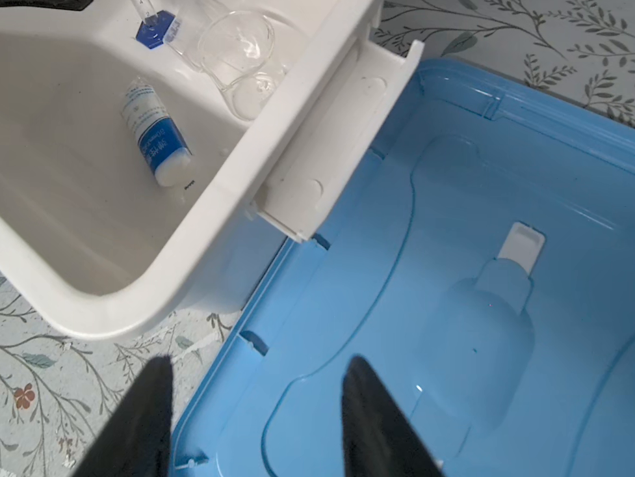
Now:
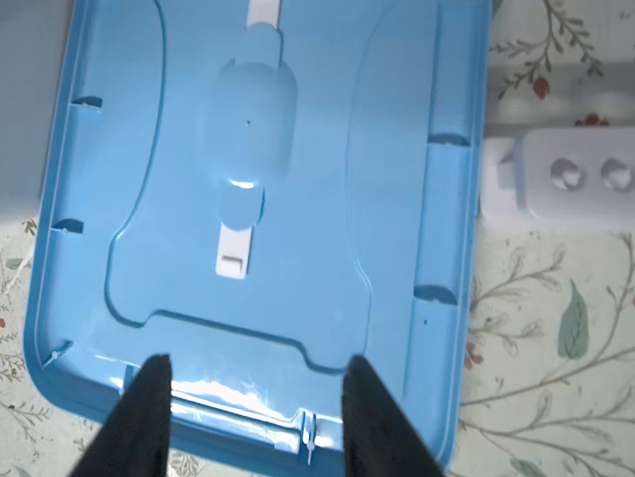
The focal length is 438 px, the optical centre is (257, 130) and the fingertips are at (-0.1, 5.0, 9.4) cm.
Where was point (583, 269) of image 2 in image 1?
out of view
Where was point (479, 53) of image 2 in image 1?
out of view
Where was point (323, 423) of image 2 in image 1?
out of view
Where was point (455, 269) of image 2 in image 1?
out of view
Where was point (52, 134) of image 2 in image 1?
[278, 253]
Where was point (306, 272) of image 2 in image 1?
out of view
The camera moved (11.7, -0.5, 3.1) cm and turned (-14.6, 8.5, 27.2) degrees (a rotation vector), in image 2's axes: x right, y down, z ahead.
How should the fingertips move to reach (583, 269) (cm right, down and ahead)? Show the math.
In image 1: out of view, so can't triangulate
Depth by eye ≈ 21.7 cm
Right of the camera ≈ 16.2 cm
Down from the camera ≈ 6.5 cm
Offset = (right, down, depth) − fingertips = (16.2, 6.5, 21.7) − (-0.1, 5.0, 9.4) = (16.3, 1.5, 12.3) cm
Is that point where the fingertips would close? no
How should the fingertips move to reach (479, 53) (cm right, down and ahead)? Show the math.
In image 1: out of view, so can't triangulate
Depth by eye ≈ 23.1 cm
Right of the camera ≈ 11.8 cm
Down from the camera ≈ -3.8 cm
Offset = (right, down, depth) − fingertips = (11.8, -3.8, 23.1) − (-0.1, 5.0, 9.4) = (11.9, -8.8, 13.7) cm
Is that point where the fingertips would close? no
